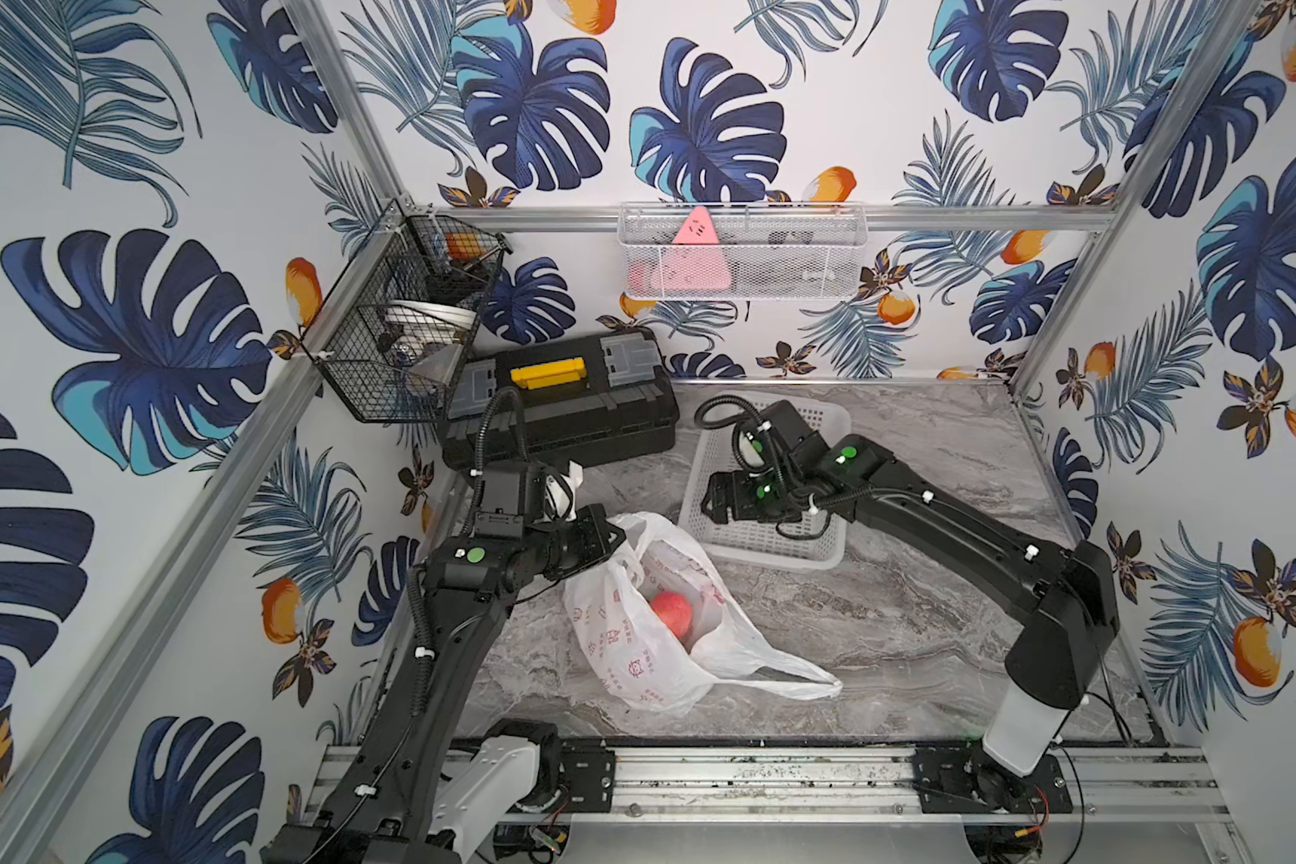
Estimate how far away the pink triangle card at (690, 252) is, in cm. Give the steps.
Opposite edges: (690, 213), (690, 291)
Physical span ≈ 12.2 cm
Span in pixels = 291 - 213 = 78 px
Focal length ≈ 560 px
Depth = focal length · physical span / span in pixels = 560 · 12.2 / 78 = 87.6 cm
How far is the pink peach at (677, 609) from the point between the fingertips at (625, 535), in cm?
15.6
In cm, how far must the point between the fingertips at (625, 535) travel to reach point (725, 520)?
14.6
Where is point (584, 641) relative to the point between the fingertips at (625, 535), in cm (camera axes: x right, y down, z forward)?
-5.7, 14.6, 0.6
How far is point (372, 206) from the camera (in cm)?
89.8
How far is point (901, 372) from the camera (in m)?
1.27
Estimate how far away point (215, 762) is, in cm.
60.3
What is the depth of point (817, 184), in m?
0.92
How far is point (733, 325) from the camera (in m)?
1.15
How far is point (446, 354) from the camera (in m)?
0.83
